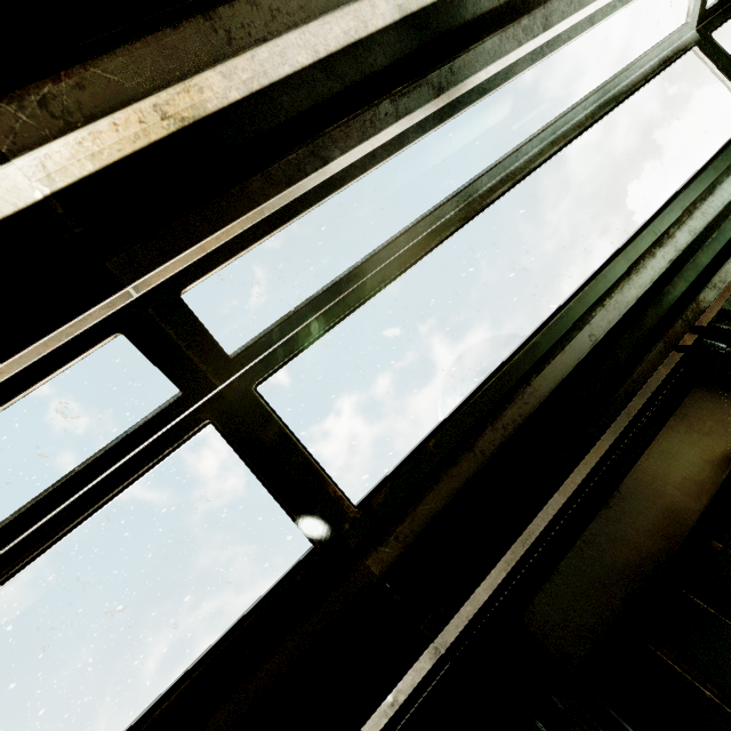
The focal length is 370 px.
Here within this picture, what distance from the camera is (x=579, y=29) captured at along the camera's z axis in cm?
172

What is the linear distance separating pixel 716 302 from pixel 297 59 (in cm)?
225

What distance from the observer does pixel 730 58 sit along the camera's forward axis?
236 cm

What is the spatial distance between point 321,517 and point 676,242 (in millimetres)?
2245

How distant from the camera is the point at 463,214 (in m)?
1.71

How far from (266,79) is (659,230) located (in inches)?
80.0

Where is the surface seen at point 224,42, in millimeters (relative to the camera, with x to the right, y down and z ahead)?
(-370, -847, 959)

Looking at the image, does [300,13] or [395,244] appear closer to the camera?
[300,13]

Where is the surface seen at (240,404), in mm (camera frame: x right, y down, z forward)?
(-458, 144, 1340)

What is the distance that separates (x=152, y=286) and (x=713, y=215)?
9.15 feet

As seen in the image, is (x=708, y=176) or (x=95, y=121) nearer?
(x=95, y=121)

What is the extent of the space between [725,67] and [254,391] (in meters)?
3.50

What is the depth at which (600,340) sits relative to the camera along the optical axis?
1.70 m

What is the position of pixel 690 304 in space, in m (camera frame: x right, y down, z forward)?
(1.65, -0.31, 1.86)

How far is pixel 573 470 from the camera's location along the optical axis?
1540mm

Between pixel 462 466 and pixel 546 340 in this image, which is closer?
pixel 462 466

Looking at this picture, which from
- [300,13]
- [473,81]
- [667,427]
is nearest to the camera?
[300,13]

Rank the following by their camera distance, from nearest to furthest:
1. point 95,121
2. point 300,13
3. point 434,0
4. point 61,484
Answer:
1. point 95,121
2. point 300,13
3. point 61,484
4. point 434,0

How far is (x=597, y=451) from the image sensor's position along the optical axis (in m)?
1.58

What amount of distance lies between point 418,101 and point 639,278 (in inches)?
54.0

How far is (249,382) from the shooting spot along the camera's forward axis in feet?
4.47

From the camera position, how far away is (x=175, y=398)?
1.26m

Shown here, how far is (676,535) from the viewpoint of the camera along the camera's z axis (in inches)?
52.4
